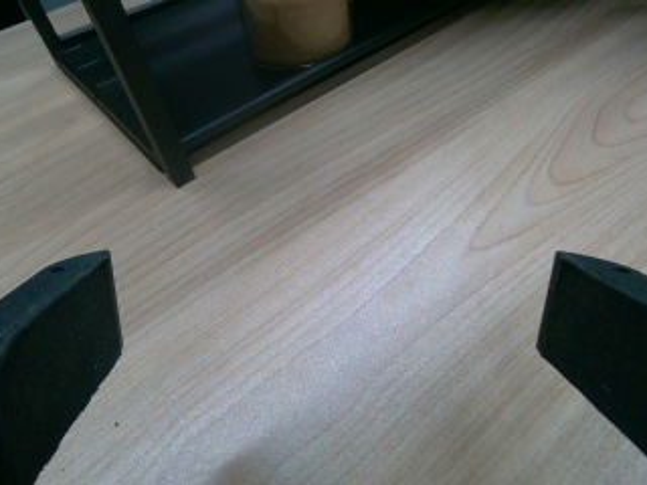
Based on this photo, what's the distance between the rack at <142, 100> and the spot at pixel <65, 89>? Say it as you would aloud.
Fourteen centimetres
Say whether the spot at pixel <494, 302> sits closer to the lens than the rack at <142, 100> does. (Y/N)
Y
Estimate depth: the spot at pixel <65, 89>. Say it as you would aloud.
Twenty-four centimetres
